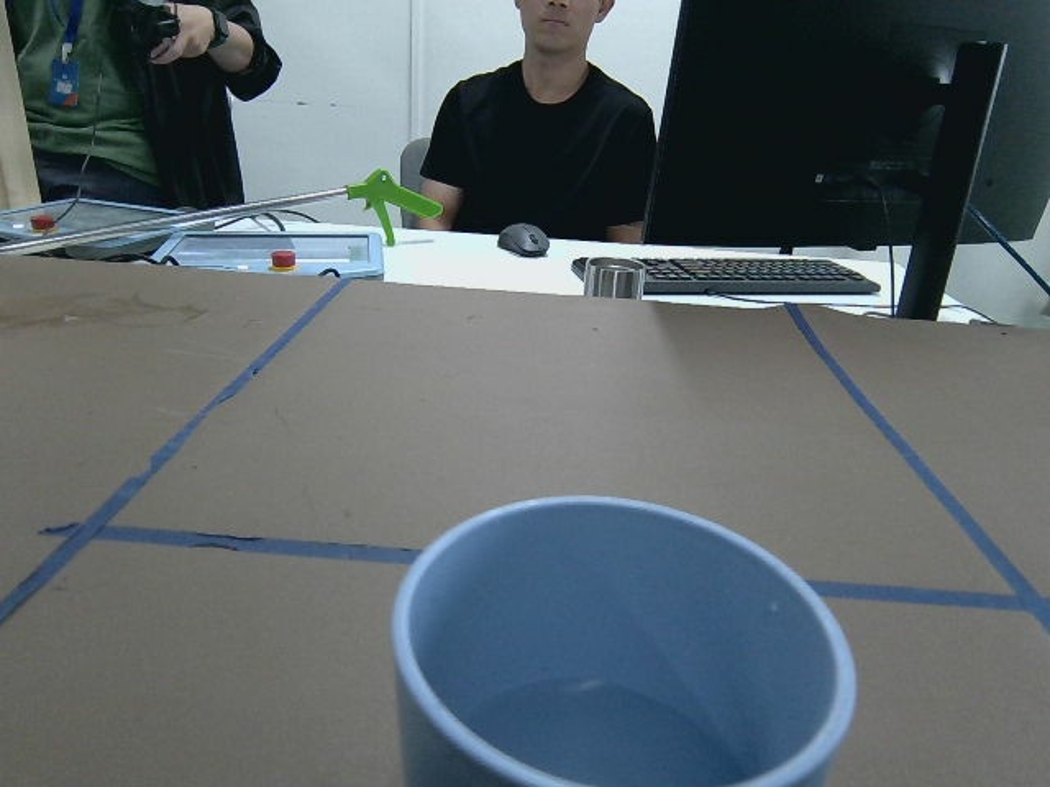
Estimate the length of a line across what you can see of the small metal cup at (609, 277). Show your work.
Actual span ~ 5.5 cm
Edges: (584, 277), (643, 277)
Apparent span = 643 - 584 = 59 px
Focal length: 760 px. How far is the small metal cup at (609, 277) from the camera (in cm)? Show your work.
Depth = focal length * actual span / apparent span = 760 * 5.5 / 59 = 70.8 cm
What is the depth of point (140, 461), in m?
0.378
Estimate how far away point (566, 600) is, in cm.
17.1
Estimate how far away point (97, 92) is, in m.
1.516
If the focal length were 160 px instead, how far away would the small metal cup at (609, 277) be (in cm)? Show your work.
Depth = focal length * actual span / apparent span = 160 * 5.5 / 59 = 14.9 cm
